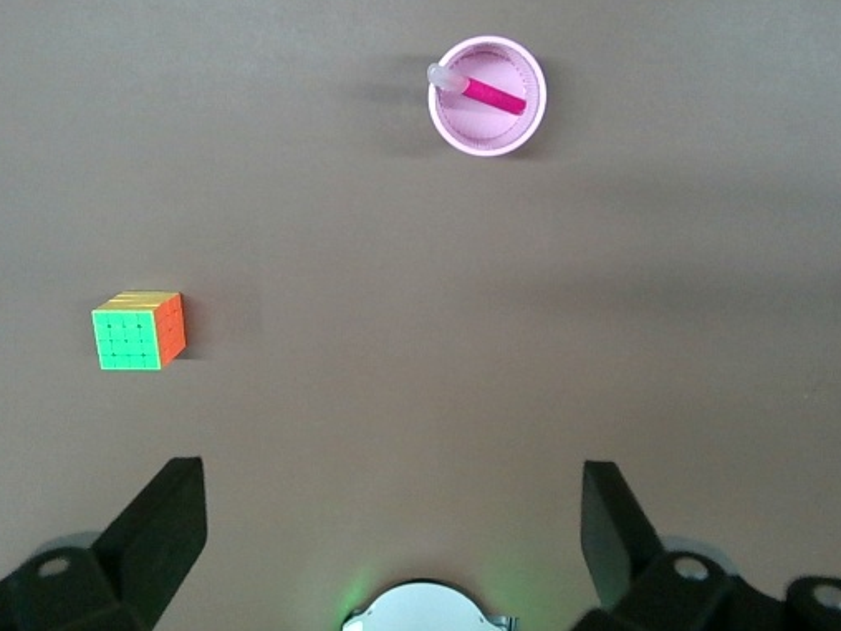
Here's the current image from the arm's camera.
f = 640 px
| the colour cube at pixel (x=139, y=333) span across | 8 cm |
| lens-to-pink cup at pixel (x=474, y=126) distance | 58 cm |
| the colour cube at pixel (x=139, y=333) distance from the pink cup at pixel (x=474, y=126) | 36 cm |
